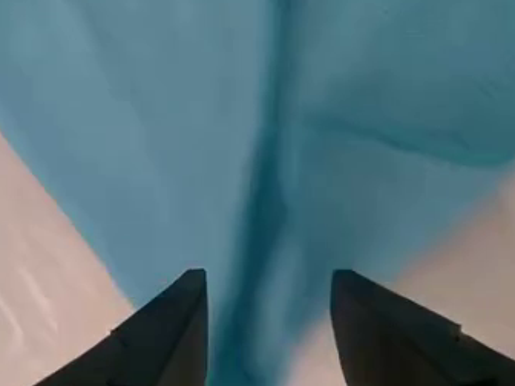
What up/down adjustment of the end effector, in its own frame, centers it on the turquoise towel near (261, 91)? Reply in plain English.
The up/down move of the end effector in its own frame that lines it up with the turquoise towel near (261, 91) is 3.5 cm up.

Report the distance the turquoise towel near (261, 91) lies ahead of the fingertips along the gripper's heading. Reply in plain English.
For the fingertips to be even with the turquoise towel near (261, 91), the arm must advance 8.3 cm.

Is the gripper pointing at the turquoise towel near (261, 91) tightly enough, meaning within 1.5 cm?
Nope

